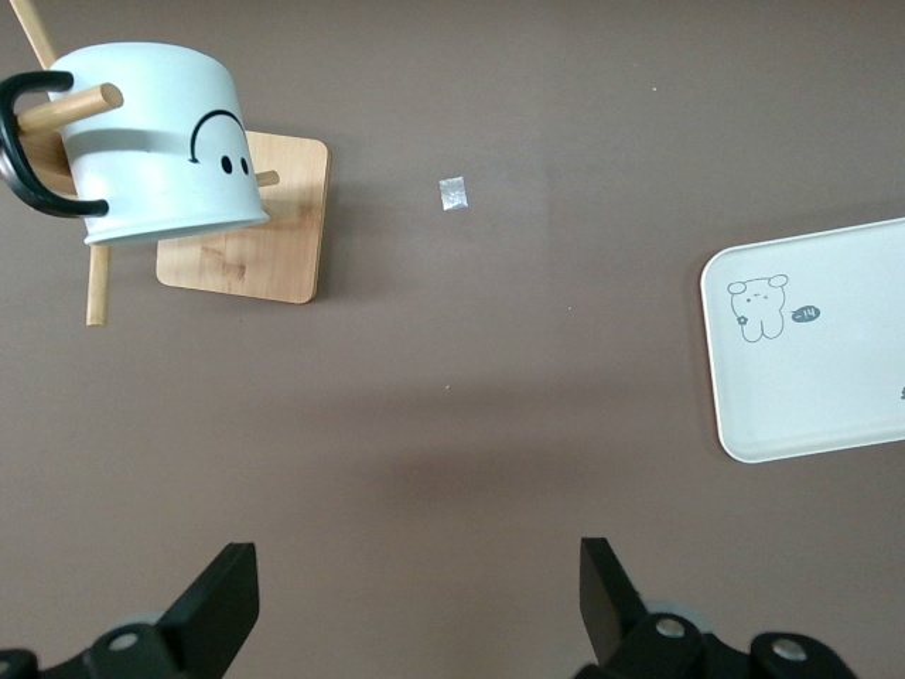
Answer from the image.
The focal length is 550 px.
**Question:** Project the fingertip-to-wooden block located at x=269, y=260 vector onto the approach axis: how long is it? Say it as you would aloud.
**Answer:** three hundred ninety millimetres

**Question:** Which direction, left or right, aligns the end effector with the wooden block located at x=269, y=260?
**Answer:** left

**Question:** How far are the pincers' tips from the cup? Say it as you would aloud.
**Answer:** two hundred twenty-three millimetres

**Question:** In the wrist camera, up or down from the end effector centerline, how far is the wooden block located at x=269, y=260? Say it as you would aloud.
**Answer:** one hundred thirteen millimetres up

